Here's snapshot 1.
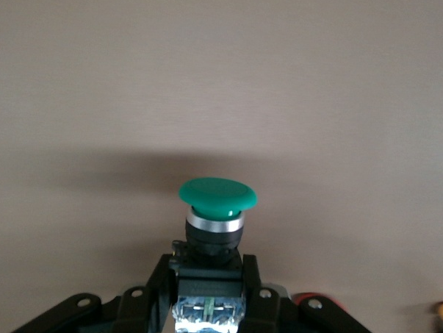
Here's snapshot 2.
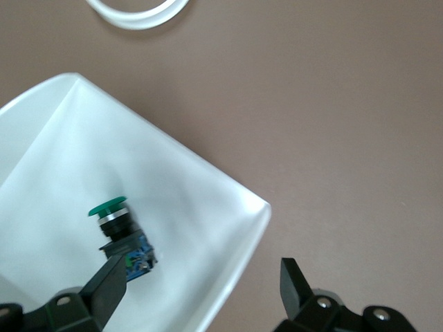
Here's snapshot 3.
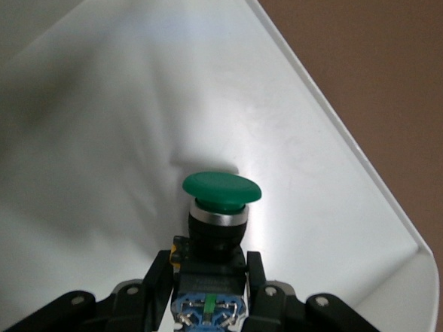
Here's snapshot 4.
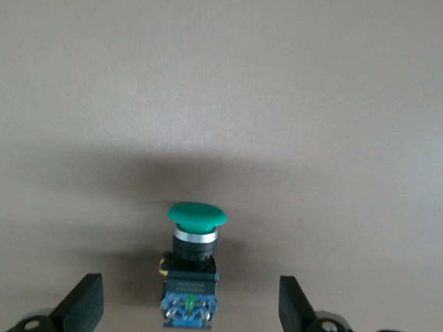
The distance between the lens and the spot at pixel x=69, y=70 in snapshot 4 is 20 cm.
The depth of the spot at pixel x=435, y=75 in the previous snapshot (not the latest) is 19 cm.
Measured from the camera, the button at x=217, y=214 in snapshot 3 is 14 cm away.
